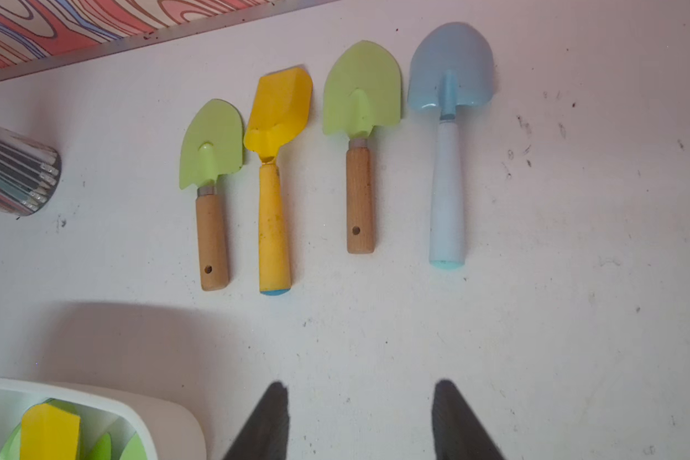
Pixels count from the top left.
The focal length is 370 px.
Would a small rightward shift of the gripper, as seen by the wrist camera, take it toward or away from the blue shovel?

toward

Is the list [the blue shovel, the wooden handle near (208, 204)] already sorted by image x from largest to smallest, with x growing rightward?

yes

